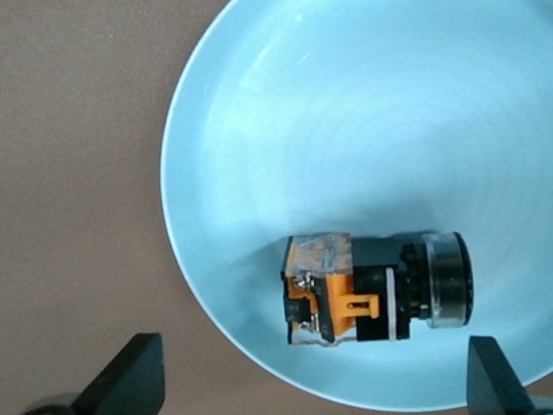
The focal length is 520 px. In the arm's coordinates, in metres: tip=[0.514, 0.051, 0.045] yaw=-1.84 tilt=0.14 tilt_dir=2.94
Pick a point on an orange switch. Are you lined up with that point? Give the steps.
Orange switch: pixel (377, 288)
Spot straight below the gripper: (317, 333)
Offset right in the picture ≈ 0.021 m
Offset up in the picture ≈ 0.017 m
Picture right, in the arm's axes = (cos(yaw), sin(yaw)) = (cos(-1.84), sin(-1.84)) = (-0.266, -0.964)
Picture up, in the arm's axes = (-sin(yaw), cos(yaw)) = (0.964, -0.266)
Move = offset right × picture right + offset up × picture up = 0.021 × (-0.266, -0.964) + 0.017 × (0.964, -0.266) = (0.011, -0.025) m
New position = tip + move = (0.514, 0.051) + (0.011, -0.025) = (0.525, 0.026) m
Distance to move = √(0.011² + (-0.025)²) = 0.027 m
Lined up (within 0.02 m)? 0.027 ≥ 0.02, so no
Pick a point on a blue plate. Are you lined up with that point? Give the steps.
Blue plate: pixel (477, 43)
Spot straight below the gripper: (317, 333)
Offset right in the picture ≈ 0.061 m
Offset up in the picture ≈ 0.098 m
Picture right, in the arm's axes = (cos(yaw), sin(yaw)) = (cos(-1.84), sin(-1.84)) = (-0.266, -0.964)
Picture up, in the arm's axes = (-sin(yaw), cos(yaw)) = (0.964, -0.266)
Move = offset right × picture right + offset up × picture up = 0.061 × (-0.266, -0.964) + 0.098 × (0.964, -0.266) = (0.078, -0.085) m
New position = tip + move = (0.514, 0.051) + (0.078, -0.085) = (0.592, -0.034) m
Distance to move = √(0.078² + (-0.085)²) = 0.115 m
Lined up (within 0.02 m)? 0.115 ≥ 0.02, so no
